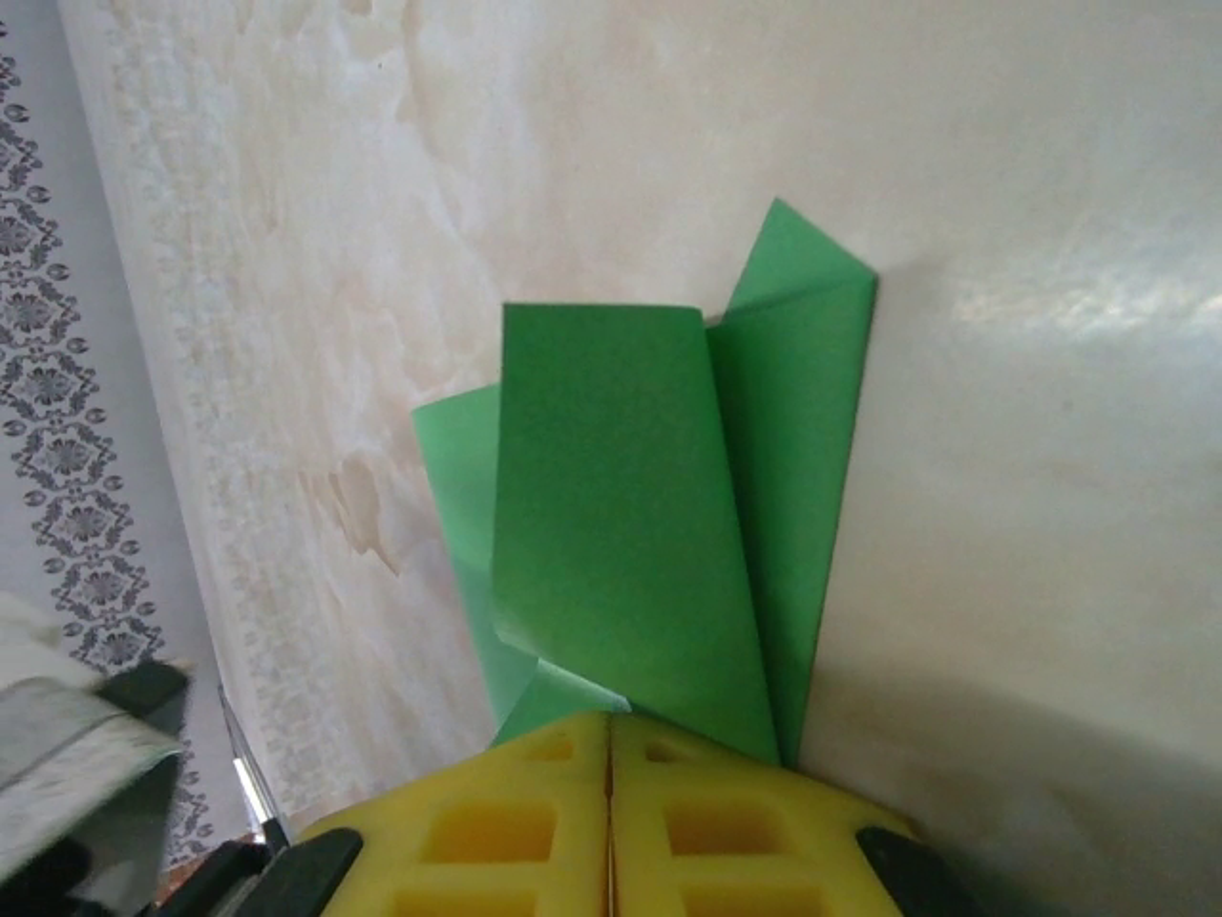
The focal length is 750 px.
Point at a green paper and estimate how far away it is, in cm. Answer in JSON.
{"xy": [621, 583], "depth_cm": 6.8}
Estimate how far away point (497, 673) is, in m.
0.13
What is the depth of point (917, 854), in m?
0.06
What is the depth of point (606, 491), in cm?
6.5
